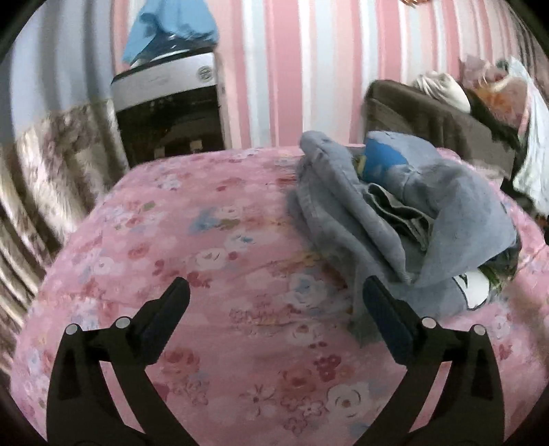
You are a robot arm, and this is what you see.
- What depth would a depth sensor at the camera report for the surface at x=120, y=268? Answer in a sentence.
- The z-distance from the camera to the surface at x=120, y=268 is 20.7 cm.
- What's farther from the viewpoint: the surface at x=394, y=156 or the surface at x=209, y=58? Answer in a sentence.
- Of the surface at x=394, y=156 and the surface at x=209, y=58, the more remote from the camera is the surface at x=209, y=58.
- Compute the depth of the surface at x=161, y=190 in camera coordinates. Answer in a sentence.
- Along the camera's viewing axis, the surface at x=161, y=190 is 35.5 cm out.
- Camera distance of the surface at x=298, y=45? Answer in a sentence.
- The depth of the surface at x=298, y=45 is 66.0 cm.
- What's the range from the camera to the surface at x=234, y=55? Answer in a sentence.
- From the lens, the surface at x=234, y=55 is about 66.9 cm away.
